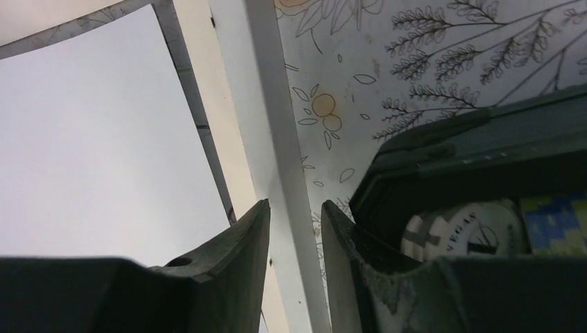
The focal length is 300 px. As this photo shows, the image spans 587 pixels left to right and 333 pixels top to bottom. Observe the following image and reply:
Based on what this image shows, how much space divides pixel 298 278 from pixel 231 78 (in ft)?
0.43

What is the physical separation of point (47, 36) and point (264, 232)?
0.23 meters

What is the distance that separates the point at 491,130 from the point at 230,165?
0.475ft

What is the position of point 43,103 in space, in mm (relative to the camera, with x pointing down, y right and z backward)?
(-60, -228, -267)

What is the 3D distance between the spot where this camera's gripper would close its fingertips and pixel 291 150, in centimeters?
3.4

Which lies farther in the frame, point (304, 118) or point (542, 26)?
point (304, 118)

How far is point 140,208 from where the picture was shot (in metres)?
0.27

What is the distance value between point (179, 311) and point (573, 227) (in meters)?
0.09

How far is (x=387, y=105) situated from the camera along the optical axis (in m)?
0.14

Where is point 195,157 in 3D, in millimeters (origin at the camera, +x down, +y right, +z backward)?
(-9, -71, -212)

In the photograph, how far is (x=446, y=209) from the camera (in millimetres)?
91

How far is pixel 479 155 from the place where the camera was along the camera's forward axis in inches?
3.21

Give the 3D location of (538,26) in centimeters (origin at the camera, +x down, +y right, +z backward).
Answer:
(-5.0, 8.5, -10.4)

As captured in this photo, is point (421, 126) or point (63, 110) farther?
point (63, 110)

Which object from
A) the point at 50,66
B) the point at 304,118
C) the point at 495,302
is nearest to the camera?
the point at 495,302

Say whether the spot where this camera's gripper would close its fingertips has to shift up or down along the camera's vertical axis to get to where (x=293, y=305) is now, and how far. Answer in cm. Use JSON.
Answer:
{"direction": "down", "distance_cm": 7.4}

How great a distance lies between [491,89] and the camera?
117 millimetres

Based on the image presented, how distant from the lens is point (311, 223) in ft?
0.61

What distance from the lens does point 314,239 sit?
0.644ft

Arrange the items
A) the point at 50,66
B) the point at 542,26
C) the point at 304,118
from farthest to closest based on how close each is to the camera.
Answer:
the point at 50,66 > the point at 304,118 > the point at 542,26

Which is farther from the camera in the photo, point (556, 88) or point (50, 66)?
point (50, 66)

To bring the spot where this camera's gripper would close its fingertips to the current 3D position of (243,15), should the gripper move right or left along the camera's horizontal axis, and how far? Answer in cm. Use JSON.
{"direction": "left", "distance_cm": 2.4}

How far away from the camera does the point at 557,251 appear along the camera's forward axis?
75 mm

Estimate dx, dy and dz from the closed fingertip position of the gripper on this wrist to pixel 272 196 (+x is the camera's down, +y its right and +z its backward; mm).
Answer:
(-2, -13, -29)

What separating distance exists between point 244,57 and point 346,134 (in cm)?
6.4

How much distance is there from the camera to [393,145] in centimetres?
11.3
